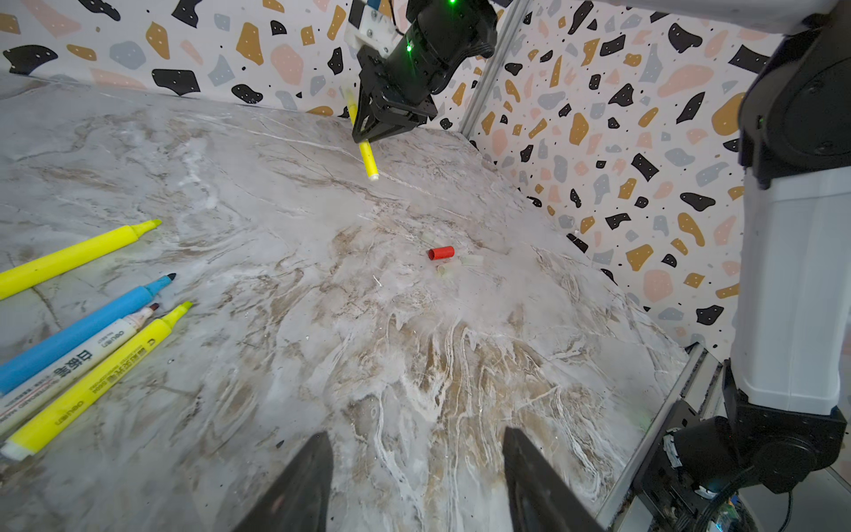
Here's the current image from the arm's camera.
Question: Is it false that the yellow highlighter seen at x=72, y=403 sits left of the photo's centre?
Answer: No.

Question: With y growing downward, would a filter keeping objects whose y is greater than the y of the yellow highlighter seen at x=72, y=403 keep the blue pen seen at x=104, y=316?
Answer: No.

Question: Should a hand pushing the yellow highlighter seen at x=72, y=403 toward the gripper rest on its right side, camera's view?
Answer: No.

